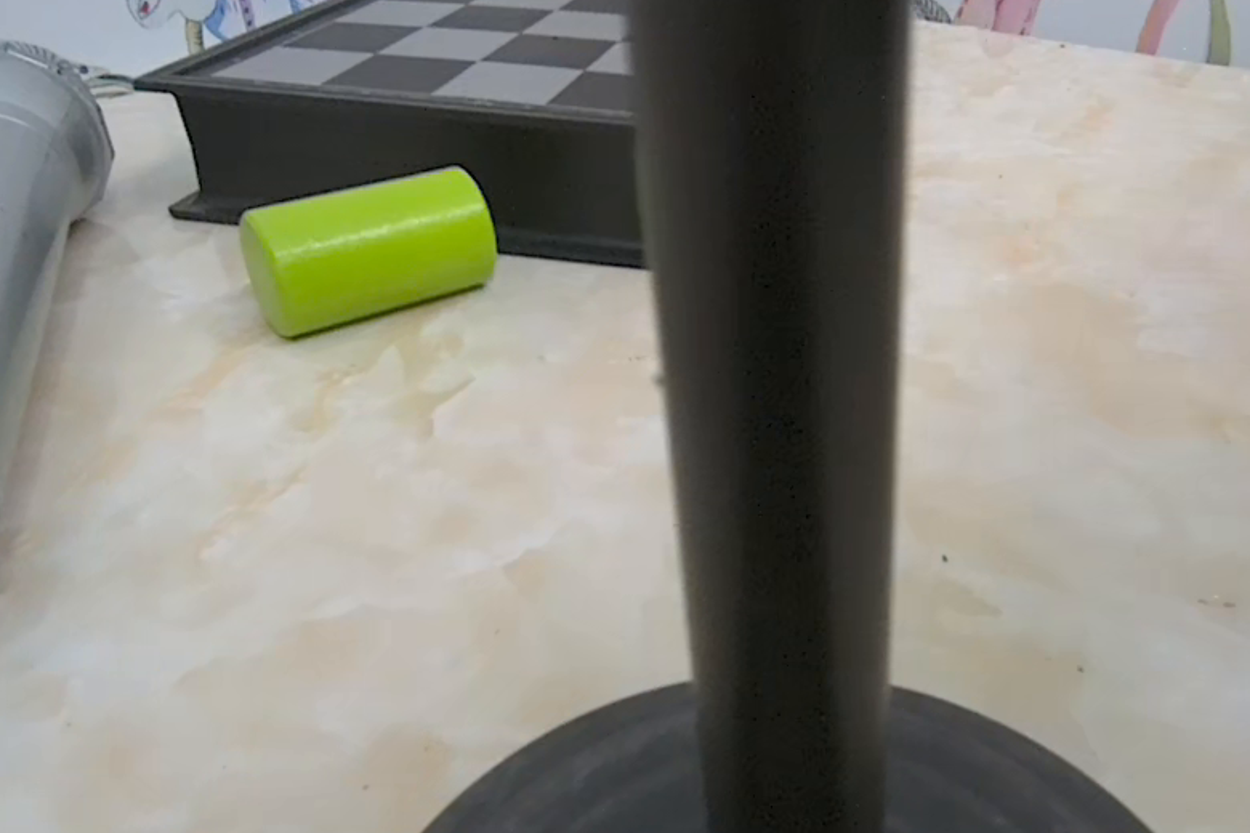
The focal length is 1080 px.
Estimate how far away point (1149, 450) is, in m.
0.24
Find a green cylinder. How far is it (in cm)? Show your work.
Location: (385, 245)
Edges: (251, 278), (490, 219)
Size in the image = sqrt((490 - 251)**2 + (278 - 219)**2) = 246 px
Actual size ~ 6.0 cm
Distance = focal length * actual size / size in the image = 1080 * 6.0 / 246 = 26.3 cm
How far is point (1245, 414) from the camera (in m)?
0.25
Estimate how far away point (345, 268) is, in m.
0.27
